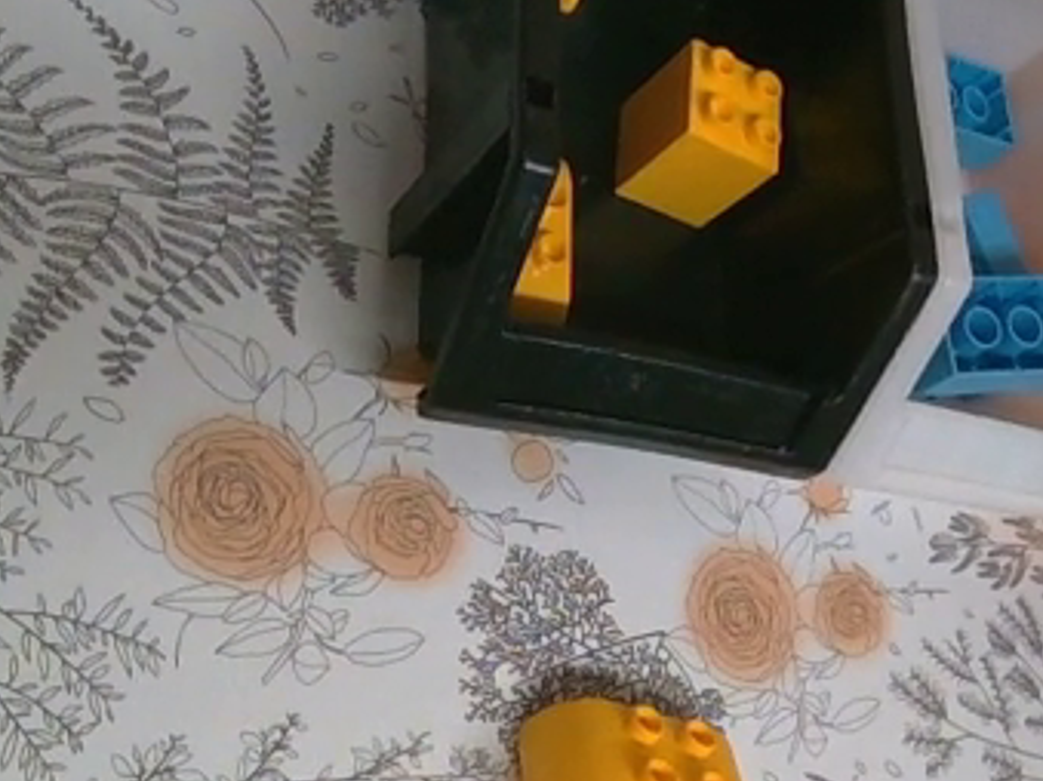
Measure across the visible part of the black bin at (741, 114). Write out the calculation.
Real size ≈ 12.8 cm
Endpoints: (429, 104), (915, 120)
Size in the image = √((915 − 429)² + (120 − 104)²) = 486 px
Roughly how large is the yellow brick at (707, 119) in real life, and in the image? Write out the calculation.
Real size ≈ 4.8 cm
Endpoints: (668, 212), (735, 57)
Size in the image = √((735 − 668)² + (212 − 57)²) = 169 px
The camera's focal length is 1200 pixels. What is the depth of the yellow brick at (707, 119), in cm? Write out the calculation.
Depth = focal length × real size ÷ size in the image = 1200 × 4.8 ÷ 169 = 34.1 cm
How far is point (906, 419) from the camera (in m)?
0.332
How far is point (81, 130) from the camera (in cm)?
28.2
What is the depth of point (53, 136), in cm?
27.9
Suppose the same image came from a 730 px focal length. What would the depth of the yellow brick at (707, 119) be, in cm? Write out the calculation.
Depth = focal length × real size ÷ size in the image = 730 × 4.8 ÷ 169 = 20.7 cm
